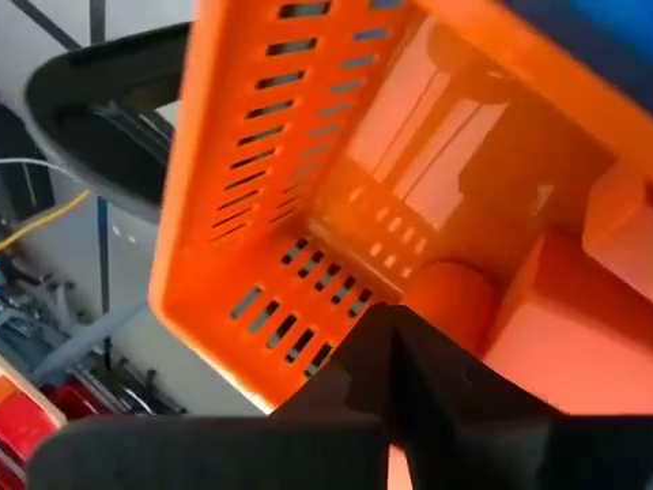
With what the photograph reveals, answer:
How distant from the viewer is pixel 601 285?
9.0cm

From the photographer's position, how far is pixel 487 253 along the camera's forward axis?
0.12 m

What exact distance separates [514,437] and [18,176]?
277.7 centimetres

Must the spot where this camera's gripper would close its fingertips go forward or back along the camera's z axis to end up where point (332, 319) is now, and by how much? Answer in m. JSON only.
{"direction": "forward", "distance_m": 0.035}

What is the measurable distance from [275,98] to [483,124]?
51 millimetres

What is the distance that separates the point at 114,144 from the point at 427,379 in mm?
135

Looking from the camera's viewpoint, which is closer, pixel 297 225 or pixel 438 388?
pixel 438 388

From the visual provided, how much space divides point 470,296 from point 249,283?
2.62 inches

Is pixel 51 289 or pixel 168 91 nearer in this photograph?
pixel 168 91

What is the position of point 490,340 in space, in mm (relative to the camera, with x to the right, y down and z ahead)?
(39, 23, 103)

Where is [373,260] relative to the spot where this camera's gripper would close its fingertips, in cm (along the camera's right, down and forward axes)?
(-0.1, -1.5, 4.1)

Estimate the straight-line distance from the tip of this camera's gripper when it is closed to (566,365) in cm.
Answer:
3.9

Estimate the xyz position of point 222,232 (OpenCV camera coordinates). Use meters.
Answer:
(-0.027, -0.003, 0.116)

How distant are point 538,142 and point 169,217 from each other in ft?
0.28

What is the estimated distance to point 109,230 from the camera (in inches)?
92.32

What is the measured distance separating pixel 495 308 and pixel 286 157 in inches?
2.69

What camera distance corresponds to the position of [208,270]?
0.420 feet

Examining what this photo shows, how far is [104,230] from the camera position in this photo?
237.8cm

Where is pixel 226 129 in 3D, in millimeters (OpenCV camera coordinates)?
(-18, -21, 84)

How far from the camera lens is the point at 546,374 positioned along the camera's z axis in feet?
0.31

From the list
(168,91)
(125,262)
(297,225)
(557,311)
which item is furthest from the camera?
(125,262)

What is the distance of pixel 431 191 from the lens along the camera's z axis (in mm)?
123

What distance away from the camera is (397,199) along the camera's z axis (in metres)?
0.13

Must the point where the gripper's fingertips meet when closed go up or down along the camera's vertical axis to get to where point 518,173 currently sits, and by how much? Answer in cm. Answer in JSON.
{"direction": "up", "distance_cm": 3.7}

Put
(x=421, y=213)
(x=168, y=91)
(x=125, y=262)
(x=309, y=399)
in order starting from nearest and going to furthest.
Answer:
1. (x=309, y=399)
2. (x=421, y=213)
3. (x=168, y=91)
4. (x=125, y=262)

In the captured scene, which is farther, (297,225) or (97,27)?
(97,27)

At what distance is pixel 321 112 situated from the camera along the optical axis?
0.350 ft
